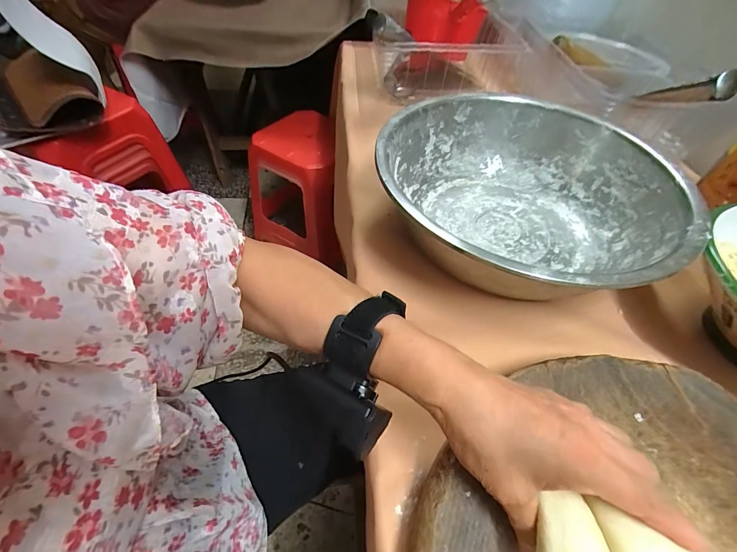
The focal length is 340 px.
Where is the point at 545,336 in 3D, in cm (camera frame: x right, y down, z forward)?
(18.6, 6.3, 35.6)

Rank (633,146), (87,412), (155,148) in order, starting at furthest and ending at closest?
1. (155,148)
2. (633,146)
3. (87,412)

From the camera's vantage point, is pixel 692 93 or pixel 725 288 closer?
pixel 725 288

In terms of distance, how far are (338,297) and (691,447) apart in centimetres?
29.6

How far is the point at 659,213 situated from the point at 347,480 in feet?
2.605

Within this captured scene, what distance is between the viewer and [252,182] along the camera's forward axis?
1111 mm

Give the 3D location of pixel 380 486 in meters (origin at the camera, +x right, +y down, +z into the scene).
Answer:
(0.009, 0.165, 0.266)

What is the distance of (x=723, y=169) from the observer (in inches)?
17.23

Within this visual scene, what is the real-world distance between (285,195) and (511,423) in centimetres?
159.2

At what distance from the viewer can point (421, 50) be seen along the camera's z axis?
0.585 m

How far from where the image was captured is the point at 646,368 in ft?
0.986

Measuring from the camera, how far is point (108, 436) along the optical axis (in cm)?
16.3

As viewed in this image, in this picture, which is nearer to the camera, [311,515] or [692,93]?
[692,93]

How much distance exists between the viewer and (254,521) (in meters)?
0.320

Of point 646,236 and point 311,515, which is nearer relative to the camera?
point 646,236

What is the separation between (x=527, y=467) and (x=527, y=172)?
462 mm

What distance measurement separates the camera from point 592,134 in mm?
463

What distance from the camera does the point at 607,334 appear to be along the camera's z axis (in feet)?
1.204

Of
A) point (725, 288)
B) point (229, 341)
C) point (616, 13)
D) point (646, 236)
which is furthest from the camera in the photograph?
point (616, 13)

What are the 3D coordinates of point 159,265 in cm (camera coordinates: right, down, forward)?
(-12.4, -0.6, 20.2)

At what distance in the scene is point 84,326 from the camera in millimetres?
136

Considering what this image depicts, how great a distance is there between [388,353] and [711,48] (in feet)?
2.383

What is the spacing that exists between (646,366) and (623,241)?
176mm
